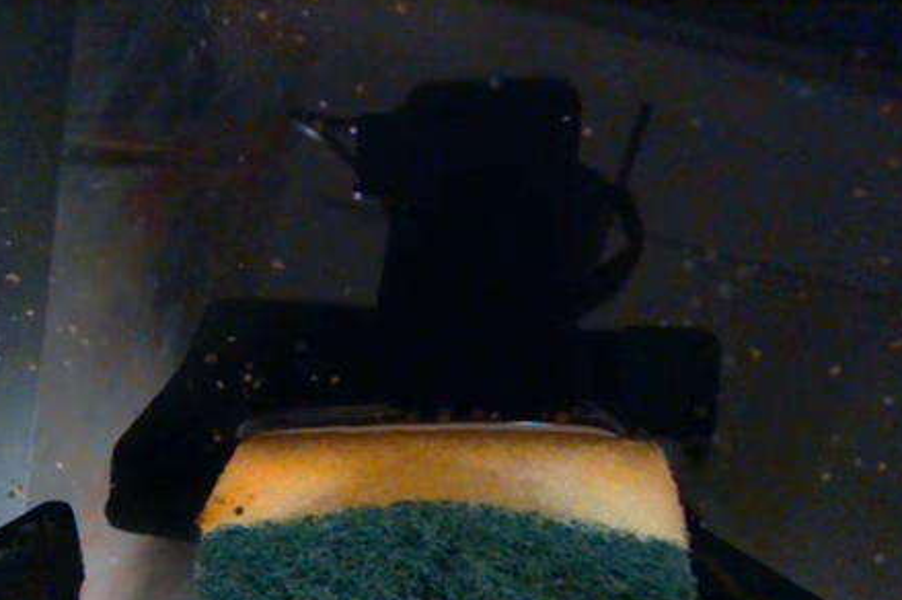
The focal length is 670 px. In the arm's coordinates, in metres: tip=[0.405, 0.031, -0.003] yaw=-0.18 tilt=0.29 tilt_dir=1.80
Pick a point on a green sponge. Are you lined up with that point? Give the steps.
Green sponge: at (414, 584)
Going straight down, the gripper lands at: (348, 541)
Gap right in the picture ≈ 0.009 m
Gap up in the picture ≈ 0.010 m (measured parallel to the ground, though from here the point appears below the landing spot)
Picture right, in the arm's axes = (cos(yaw), sin(yaw)) = (cos(-0.18), sin(-0.18)) = (0.984, -0.179)
Picture up, in the arm's axes = (-sin(yaw), cos(yaw)) = (0.179, 0.984)
Move = gap right · picture right + gap up · picture up = 0.009 · (0.984, -0.179) + 0.010 · (0.179, 0.984) = (0.011, 0.008) m
Target = tip + move = (0.405, 0.031) + (0.011, 0.008) = (0.416, 0.039) m
Distance to move = √(0.011² + 0.008²) = 0.014 m
Lined up (within 0.02 m)? 0.014 < 0.02, so yes
